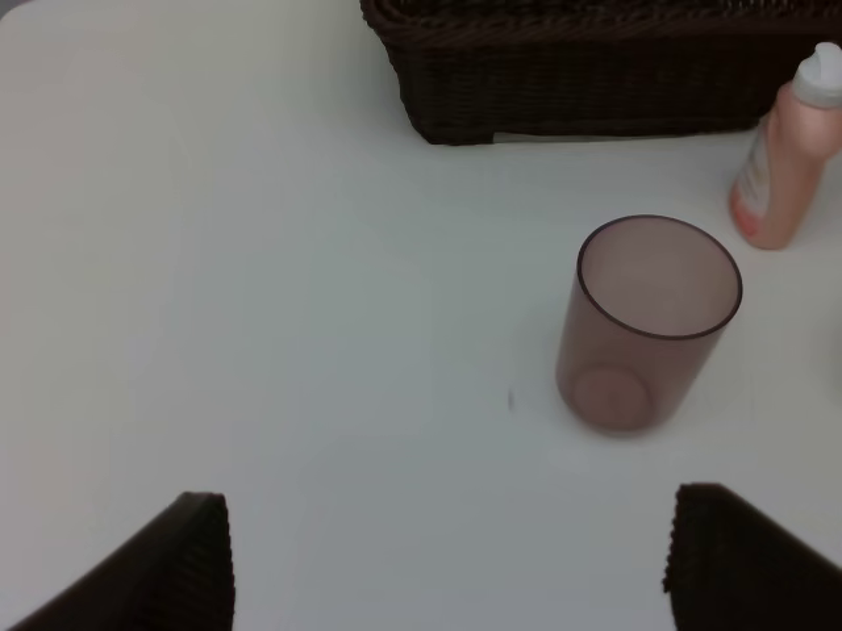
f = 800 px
(1) Estimate how far from the lens the mauve cup is. [inches]
Solution: 14.8 inches
(2) Check whether the end effector's approach axis comes within 0.7 inches of the dark basket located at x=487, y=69.
Solution: nope
(3) Is the bottle beyond where the jaws end up after a 20 inches advance along their pointing direction?
Solution: nope
(4) Does the mauve cup appear on the left or right relative to the tool tip?
Solution: right
